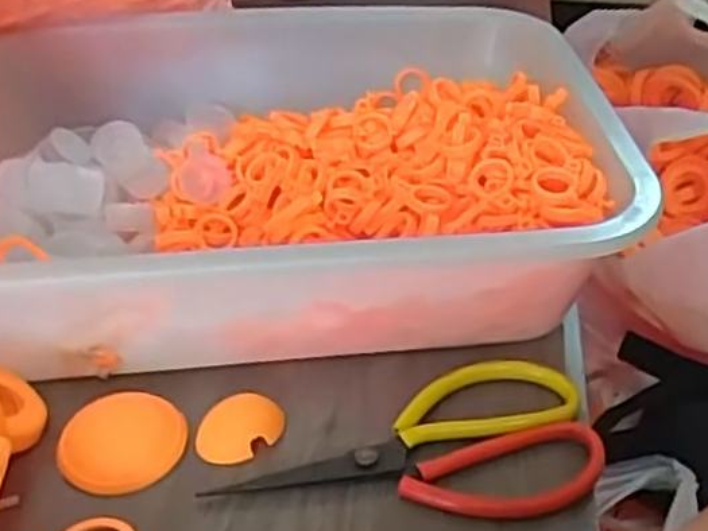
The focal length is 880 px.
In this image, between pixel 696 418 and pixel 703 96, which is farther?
pixel 703 96

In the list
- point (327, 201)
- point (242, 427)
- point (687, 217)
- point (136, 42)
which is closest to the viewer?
point (242, 427)

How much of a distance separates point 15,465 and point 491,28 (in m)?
0.396

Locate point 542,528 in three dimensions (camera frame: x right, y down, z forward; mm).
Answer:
(81, 113, 369)

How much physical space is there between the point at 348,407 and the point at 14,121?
34.5 centimetres

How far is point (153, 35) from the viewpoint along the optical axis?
61.4 cm

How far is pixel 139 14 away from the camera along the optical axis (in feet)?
2.018

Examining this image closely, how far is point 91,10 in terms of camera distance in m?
0.593

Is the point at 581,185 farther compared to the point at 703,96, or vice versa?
the point at 703,96

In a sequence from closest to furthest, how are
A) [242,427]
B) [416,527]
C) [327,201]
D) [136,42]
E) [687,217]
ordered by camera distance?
1. [416,527]
2. [242,427]
3. [327,201]
4. [136,42]
5. [687,217]

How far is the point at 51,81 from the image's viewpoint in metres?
0.625

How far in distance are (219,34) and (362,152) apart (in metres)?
0.166

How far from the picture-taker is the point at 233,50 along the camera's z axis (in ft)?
2.038

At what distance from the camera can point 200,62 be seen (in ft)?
2.065

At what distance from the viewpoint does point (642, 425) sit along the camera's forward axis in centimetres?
62.8

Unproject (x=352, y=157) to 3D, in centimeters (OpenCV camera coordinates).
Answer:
(0.0, -6.1, 50.8)

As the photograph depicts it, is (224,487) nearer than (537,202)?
Yes

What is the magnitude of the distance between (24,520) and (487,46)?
40.4cm

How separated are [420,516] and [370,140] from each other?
0.736ft

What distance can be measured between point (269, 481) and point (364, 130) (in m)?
0.216

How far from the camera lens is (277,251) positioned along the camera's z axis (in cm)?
38.1

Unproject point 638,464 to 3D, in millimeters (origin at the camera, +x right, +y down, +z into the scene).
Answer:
(193, 135, 578)

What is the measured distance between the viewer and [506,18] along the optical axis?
0.602 meters
